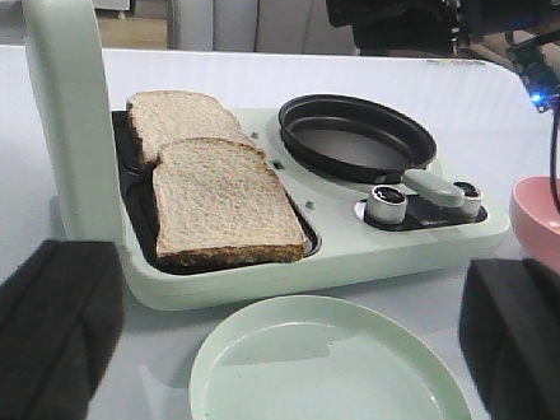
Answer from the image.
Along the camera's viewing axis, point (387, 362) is 47.0 cm out.
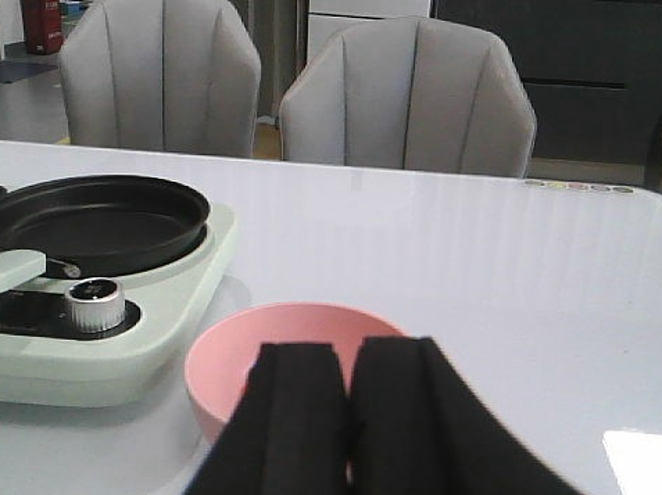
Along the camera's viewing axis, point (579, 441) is 42.1 cm out.
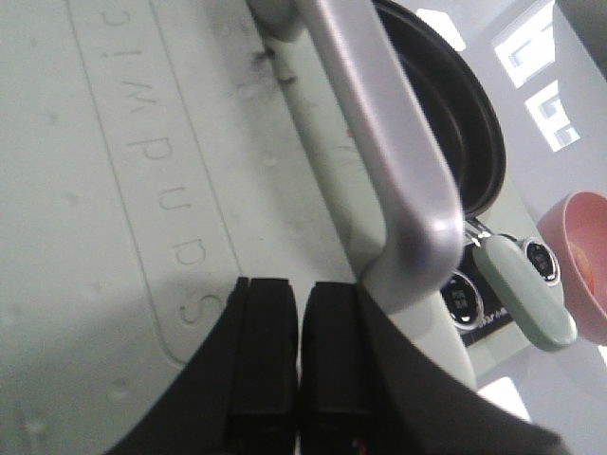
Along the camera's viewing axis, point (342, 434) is 7.9 cm out.
